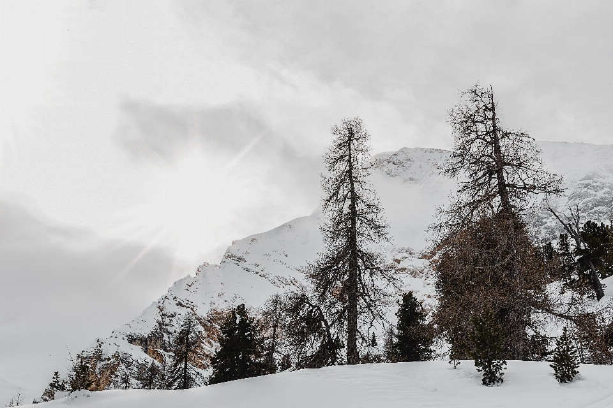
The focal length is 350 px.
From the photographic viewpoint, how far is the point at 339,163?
594 inches

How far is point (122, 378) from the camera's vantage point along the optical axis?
6041 centimetres

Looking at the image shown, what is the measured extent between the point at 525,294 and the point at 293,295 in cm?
1161

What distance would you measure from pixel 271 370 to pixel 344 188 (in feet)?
44.9

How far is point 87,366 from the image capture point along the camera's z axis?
8953 mm

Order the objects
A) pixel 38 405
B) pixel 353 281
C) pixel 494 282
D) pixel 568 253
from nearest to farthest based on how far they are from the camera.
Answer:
pixel 38 405
pixel 494 282
pixel 353 281
pixel 568 253

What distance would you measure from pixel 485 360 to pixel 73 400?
9.43 metres

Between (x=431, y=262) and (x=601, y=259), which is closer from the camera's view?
(x=431, y=262)

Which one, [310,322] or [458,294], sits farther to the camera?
[310,322]

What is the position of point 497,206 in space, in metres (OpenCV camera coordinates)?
(6.64, 0.10, 12.20)

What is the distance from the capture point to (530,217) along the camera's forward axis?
464 inches

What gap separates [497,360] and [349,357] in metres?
6.25

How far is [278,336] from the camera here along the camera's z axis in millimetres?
26781

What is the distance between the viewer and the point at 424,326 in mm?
11852

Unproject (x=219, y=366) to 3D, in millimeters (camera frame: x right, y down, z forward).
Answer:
(-5044, 9511, 20406)

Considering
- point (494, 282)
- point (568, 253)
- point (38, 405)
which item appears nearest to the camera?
point (38, 405)

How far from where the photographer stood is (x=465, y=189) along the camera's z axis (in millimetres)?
12531

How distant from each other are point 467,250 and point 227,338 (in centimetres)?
1591

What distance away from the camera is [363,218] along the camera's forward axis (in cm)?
1425

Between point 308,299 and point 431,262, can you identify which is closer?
point 431,262

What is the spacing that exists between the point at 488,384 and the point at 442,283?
20.8ft

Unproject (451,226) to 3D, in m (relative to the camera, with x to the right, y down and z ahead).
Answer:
(5.11, 0.80, 12.32)

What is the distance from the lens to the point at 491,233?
1116 cm
